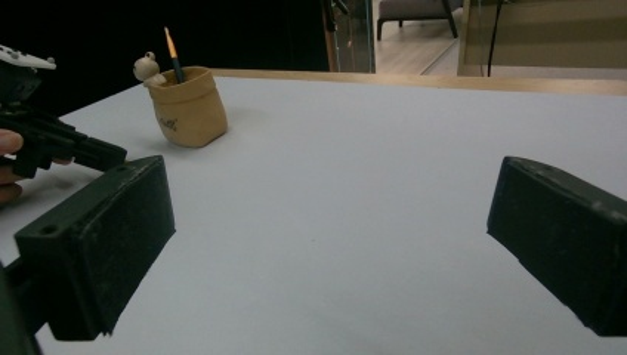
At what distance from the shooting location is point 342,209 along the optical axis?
0.24 metres

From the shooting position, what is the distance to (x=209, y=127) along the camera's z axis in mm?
371

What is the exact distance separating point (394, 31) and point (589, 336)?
12.920ft

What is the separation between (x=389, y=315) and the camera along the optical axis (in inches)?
6.59

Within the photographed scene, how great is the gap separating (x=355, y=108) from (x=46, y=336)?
1.131 feet

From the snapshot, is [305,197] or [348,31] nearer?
[305,197]

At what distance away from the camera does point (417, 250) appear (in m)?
0.20

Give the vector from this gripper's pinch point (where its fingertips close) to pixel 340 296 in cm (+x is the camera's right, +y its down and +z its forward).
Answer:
(0.7, 6.1, 7.0)

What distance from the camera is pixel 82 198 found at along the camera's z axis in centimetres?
6.6

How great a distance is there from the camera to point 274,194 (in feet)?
0.91

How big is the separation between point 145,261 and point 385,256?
153mm

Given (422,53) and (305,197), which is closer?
(305,197)

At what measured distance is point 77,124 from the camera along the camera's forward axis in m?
0.52

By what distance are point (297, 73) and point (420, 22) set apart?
371.5 centimetres

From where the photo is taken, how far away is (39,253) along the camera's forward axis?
2.14 inches

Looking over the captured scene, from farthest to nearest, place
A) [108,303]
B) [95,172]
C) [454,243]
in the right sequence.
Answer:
[95,172] > [454,243] > [108,303]

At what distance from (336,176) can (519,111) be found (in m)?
0.20

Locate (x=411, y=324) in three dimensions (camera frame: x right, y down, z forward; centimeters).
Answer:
(5.0, 7.4, 16.1)

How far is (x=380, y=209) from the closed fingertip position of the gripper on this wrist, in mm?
132

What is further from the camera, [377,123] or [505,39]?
[505,39]

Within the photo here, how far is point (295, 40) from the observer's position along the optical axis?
5.022 feet

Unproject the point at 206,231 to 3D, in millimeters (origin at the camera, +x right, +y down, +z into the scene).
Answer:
(-83, 42, 250)

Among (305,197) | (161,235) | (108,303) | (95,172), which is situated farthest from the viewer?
(95,172)

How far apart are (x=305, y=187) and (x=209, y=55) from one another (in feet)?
3.74

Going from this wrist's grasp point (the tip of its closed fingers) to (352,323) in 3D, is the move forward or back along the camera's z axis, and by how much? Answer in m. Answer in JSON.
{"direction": "forward", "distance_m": 0.055}

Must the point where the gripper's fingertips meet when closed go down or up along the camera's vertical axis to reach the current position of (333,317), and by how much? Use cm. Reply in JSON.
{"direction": "down", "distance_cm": 6.9}

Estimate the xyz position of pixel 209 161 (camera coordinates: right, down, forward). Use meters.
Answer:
(-0.111, -0.016, 0.344)
